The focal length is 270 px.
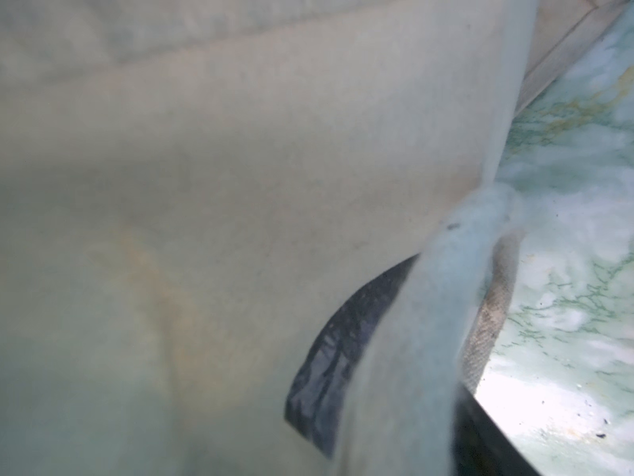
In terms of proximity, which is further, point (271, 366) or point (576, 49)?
point (576, 49)

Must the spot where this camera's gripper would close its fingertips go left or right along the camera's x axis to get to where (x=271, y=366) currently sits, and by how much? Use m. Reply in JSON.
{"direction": "left", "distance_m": 0.028}

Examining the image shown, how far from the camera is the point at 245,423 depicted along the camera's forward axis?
0.230 feet

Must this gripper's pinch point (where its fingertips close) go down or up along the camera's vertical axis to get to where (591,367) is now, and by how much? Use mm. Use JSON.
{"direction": "down", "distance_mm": 22}

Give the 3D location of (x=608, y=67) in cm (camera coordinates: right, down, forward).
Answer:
(16.0, -8.7, 12.5)

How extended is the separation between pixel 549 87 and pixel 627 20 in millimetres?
42

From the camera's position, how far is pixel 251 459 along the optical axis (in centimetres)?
6.8

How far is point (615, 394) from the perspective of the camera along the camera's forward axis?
0.433 ft

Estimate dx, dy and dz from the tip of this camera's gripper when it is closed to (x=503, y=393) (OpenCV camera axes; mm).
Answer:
(114, 50, 73)

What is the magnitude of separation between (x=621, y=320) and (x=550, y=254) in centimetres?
4.7

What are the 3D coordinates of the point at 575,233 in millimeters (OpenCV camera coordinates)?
(153, -2, 139)

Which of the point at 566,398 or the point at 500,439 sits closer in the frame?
the point at 500,439

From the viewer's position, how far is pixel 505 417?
0.17 meters

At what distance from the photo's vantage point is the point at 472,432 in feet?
0.20

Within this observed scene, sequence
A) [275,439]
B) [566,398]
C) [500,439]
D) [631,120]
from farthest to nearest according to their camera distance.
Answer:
1. [566,398]
2. [631,120]
3. [275,439]
4. [500,439]

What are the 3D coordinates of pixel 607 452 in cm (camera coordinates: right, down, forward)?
(16.8, 11.7, 13.6)

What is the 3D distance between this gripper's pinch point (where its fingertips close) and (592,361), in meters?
0.16

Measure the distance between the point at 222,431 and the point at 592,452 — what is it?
0.21m

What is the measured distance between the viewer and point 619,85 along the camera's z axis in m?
0.12

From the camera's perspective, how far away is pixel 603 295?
0.435 ft

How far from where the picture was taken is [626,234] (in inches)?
4.93

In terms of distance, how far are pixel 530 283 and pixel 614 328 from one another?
0.04 metres

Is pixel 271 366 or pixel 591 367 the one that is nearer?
pixel 271 366

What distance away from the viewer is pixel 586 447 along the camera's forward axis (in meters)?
0.14

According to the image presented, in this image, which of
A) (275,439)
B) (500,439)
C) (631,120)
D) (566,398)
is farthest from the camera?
(566,398)

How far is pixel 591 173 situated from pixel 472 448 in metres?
0.16
